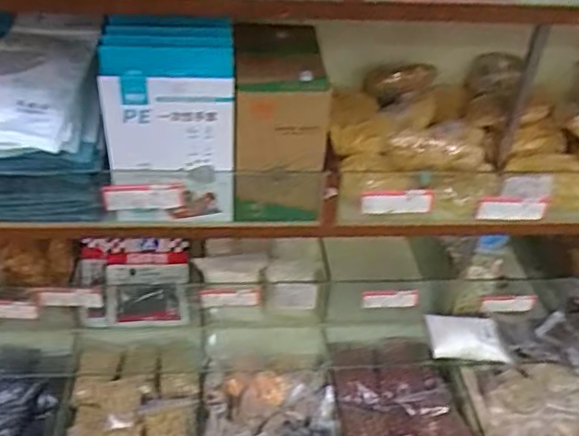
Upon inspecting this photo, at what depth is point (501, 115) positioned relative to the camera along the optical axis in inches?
33.80

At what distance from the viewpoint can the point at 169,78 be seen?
0.645 metres

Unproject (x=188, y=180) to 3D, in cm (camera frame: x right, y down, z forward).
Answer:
(-11.8, -4.4, 72.5)

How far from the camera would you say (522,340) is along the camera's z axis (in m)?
0.946

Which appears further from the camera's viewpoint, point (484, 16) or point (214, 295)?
point (214, 295)

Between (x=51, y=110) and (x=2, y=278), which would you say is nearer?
(x=51, y=110)

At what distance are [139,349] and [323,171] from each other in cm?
49.0

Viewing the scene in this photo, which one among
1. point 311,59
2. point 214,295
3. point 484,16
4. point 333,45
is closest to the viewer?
point 484,16

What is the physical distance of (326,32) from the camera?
2.661ft

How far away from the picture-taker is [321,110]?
2.190 ft

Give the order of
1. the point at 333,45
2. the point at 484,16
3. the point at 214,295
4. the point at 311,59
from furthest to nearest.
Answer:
the point at 214,295 > the point at 333,45 > the point at 311,59 > the point at 484,16

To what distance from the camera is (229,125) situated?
68.4 cm

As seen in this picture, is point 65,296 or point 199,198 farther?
point 65,296

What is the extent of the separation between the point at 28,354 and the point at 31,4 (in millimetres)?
626

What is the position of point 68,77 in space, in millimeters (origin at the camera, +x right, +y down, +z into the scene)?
(-262, -166, 735)

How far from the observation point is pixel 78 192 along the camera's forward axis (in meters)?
0.726

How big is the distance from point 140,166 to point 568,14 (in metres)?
0.479

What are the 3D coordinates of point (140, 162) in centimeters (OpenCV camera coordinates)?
(-17.0, -6.3, 70.6)

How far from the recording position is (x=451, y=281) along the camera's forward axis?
968 mm

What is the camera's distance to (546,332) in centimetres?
97.1

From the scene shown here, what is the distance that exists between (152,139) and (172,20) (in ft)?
0.434

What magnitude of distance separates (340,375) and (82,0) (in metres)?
0.655

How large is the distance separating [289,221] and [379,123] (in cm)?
22.4
